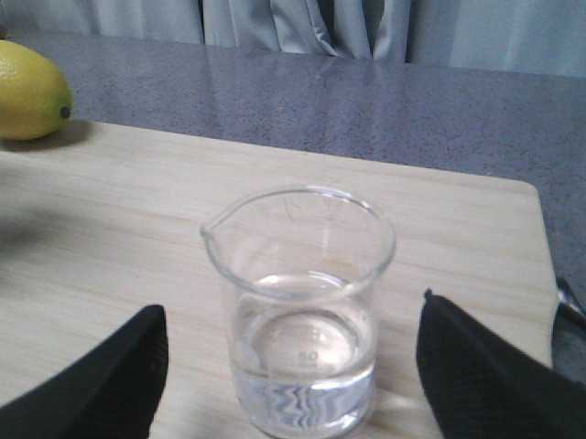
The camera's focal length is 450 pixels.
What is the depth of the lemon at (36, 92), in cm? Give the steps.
True size ≈ 5.6 cm
Edges: (36, 52), (36, 137)
Size in pixels = 137 − 52 = 85 px
Depth = focal length × true size / size in pixels = 450 × 5.6 / 85 = 29.6 cm
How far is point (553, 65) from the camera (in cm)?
51.3
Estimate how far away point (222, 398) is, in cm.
14.1
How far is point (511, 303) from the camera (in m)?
0.177
